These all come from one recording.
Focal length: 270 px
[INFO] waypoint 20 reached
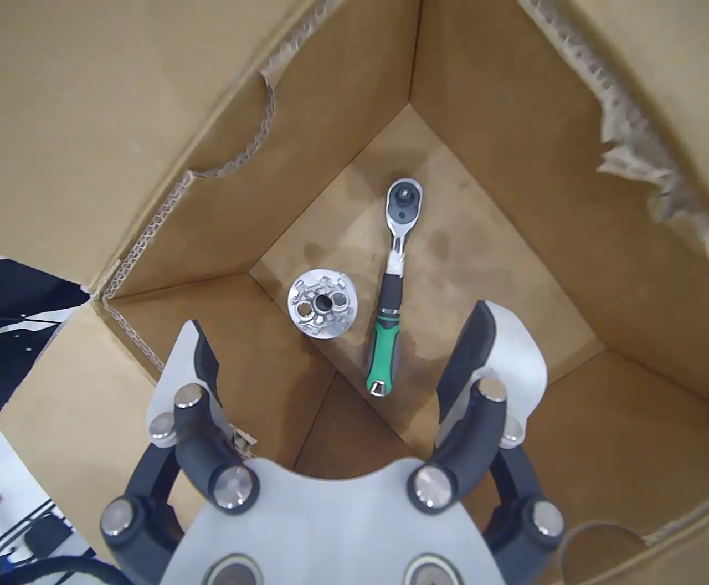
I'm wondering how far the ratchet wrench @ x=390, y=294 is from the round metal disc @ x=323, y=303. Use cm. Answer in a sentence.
A string stretched from the round metal disc @ x=323, y=303 to the ratchet wrench @ x=390, y=294 would measure 6.5 centimetres.
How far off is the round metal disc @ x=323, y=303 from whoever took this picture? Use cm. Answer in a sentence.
The distance between the lens and the round metal disc @ x=323, y=303 is 22.6 centimetres.
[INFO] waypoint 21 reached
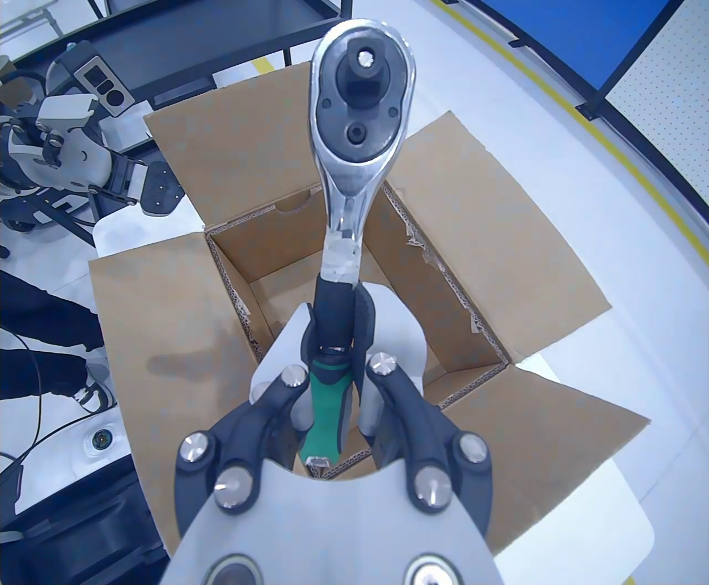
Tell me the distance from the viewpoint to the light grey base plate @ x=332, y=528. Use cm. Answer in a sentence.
From where the picture was taken, the light grey base plate @ x=332, y=528 is about 5.3 centimetres away.
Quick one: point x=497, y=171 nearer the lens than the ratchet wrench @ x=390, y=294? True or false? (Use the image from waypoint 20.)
true
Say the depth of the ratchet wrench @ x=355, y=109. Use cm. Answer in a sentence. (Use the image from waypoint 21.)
The scene depth at the ratchet wrench @ x=355, y=109 is 8.9 centimetres.
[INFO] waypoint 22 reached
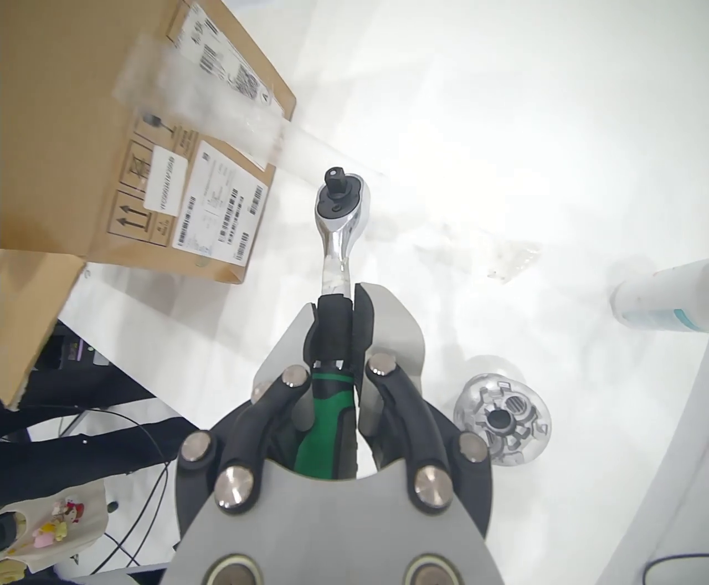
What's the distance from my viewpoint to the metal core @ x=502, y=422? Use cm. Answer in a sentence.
In camera coordinates, the metal core @ x=502, y=422 has a depth of 17.4 centimetres.
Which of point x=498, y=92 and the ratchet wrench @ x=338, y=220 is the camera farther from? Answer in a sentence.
In terms of distance to the camera, between point x=498, y=92 and the ratchet wrench @ x=338, y=220 the larger belongs to point x=498, y=92.
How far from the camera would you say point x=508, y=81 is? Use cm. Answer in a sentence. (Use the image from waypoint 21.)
Seen from the camera, point x=508, y=81 lies at a depth of 166.9 centimetres.
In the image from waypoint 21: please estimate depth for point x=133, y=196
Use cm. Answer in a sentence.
From where the picture was taken, point x=133, y=196 is about 26.8 centimetres away.
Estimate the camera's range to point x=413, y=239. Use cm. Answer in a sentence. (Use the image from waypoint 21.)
Along the camera's viewing axis, point x=413, y=239 is 32.2 centimetres out.
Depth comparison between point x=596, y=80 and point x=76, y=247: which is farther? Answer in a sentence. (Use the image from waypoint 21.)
Of point x=596, y=80 and point x=76, y=247, the more distant from the viewpoint is point x=596, y=80.
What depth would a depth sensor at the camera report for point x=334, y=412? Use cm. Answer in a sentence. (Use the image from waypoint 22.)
Looking through the camera, point x=334, y=412 is about 9.9 centimetres away.
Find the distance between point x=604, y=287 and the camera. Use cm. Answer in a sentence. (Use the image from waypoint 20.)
Point x=604, y=287 appears at a camera distance of 17.5 centimetres.
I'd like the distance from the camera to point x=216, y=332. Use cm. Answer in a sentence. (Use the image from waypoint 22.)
The camera sees point x=216, y=332 at a depth of 34.6 centimetres.
